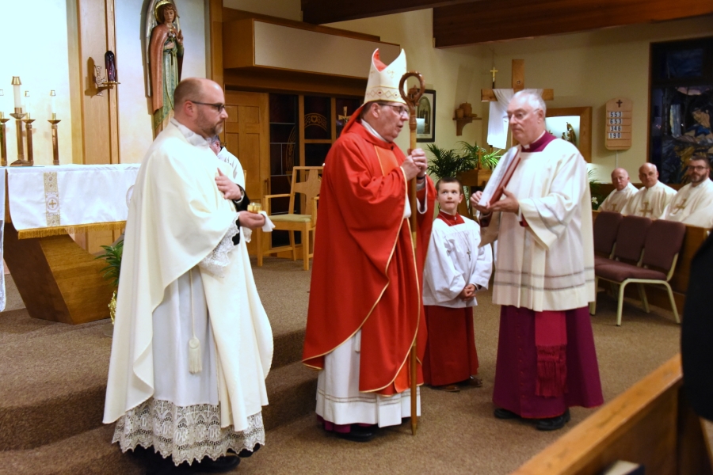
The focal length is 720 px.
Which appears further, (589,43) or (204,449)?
(589,43)

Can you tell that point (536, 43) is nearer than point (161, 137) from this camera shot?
No

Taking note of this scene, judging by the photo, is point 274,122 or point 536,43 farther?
point 536,43

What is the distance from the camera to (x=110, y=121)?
655 cm

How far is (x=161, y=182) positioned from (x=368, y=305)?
123cm

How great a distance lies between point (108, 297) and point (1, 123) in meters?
1.62

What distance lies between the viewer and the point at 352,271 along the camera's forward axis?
11.7ft

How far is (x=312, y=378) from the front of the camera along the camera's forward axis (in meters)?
4.13

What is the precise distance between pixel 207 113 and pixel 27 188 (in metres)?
1.70

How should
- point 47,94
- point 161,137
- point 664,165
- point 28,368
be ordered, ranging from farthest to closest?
point 664,165
point 47,94
point 28,368
point 161,137

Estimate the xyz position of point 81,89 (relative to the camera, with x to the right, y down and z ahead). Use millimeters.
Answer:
(-2414, -1296, 6277)

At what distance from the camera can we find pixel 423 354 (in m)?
3.99

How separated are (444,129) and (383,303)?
7.96m

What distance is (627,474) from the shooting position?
1.38 metres

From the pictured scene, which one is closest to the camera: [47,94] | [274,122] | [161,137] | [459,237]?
[161,137]

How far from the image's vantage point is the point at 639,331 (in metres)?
6.04

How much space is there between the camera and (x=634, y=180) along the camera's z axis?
10.4 metres

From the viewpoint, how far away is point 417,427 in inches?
153

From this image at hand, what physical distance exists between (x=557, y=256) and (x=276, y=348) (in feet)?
5.64

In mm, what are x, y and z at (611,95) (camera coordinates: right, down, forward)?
(3734, -2078, 10461)

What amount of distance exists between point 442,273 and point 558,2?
6441mm

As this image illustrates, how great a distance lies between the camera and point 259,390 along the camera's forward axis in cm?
304

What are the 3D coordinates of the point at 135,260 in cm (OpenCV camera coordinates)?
(-88, 9, 285)
